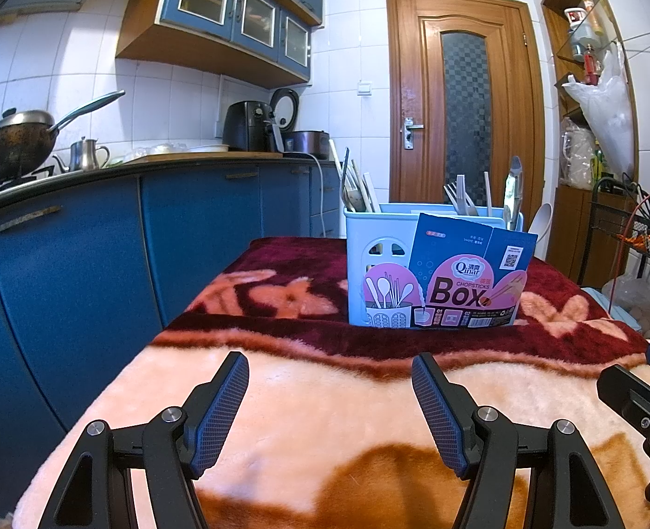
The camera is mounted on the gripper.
The real-world distance between point (422, 264) and point (477, 107) is approximately 1459 millimeters.
Along the camera's viewing axis, point (477, 107) is 1192 millimeters out.
Along the camera's viewing axis, point (391, 425) is 151 millimeters out.
Relative to the camera, point (470, 448) sits at a depth of 58 millimeters.
The range from the camera to point (262, 373) is 199 millimeters.
The z-distance from the camera to point (392, 88) is 1328 millimeters.
The estimated depth of point (256, 407) from the camera is 167 millimeters.
